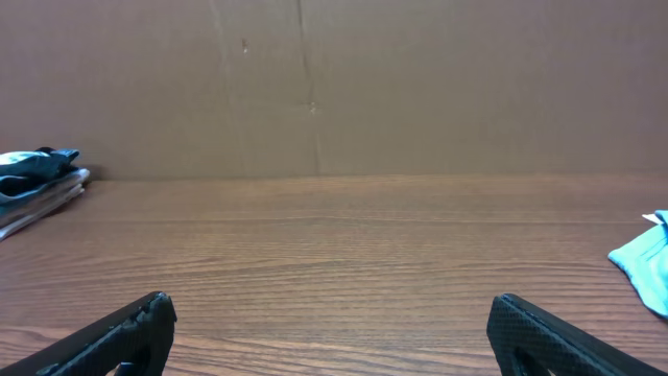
(1) How far does the TCP still need to travel forward to reach the level of the fabric @ [641, 257]? Reply in plain English.
Solution: The approach-axis offset between the TCP and the fabric @ [641, 257] is 230 mm.
(2) Sideways distance, fingertips to the fabric @ [641, 257]? Reply in plain English.
Solution: To line the gripper up with the fabric @ [641, 257], it needs to move 336 mm to the right.
